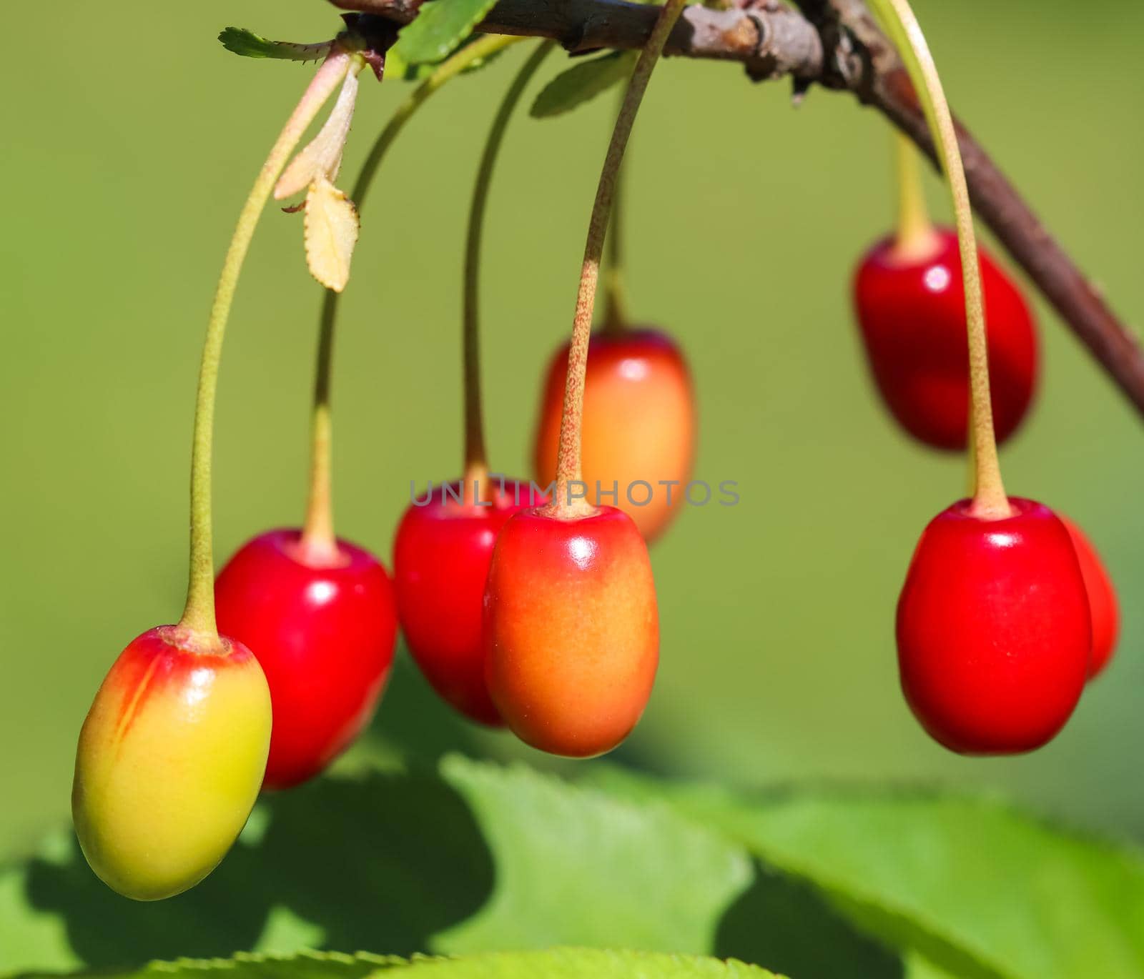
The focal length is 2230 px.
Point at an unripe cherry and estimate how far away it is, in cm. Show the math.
Location: (171, 761)
Opposite edges: (129, 895), (205, 642)
Span in pixels = sqrt((205 - 129)^2 + (895 - 642)^2) = 264 px
Real span: about 1.7 cm
Distance from the camera = focal length * real span / span in pixels = 2230 * 1.7 / 264 = 14.4 cm
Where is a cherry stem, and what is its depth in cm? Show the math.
Location: (215, 340)
Opposite edges: (179, 624), (334, 51)
Span in pixels = sqrt((334 - 179)^2 + (624 - 51)^2) = 594 px
Real span: about 4.0 cm
Distance from the camera = focal length * real span / span in pixels = 2230 * 4.0 / 594 = 15.0 cm
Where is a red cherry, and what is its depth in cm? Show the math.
Location: (312, 644)
Opposite edges: (295, 529), (327, 763)
Span in pixels = sqrt((327 - 295)^2 + (763 - 529)^2) = 236 px
Real span: about 1.8 cm
Distance from the camera = focal length * real span / span in pixels = 2230 * 1.8 / 236 = 17.0 cm
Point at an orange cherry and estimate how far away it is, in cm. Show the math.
Location: (570, 630)
Opposite edges: (570, 518), (572, 756)
Span in pixels = sqrt((572 - 570)^2 + (756 - 518)^2) = 238 px
Real span: about 1.6 cm
Distance from the camera = focal length * real span / span in pixels = 2230 * 1.6 / 238 = 15.0 cm
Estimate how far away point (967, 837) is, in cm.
21.1
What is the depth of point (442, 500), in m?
0.18
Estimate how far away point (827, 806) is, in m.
0.22
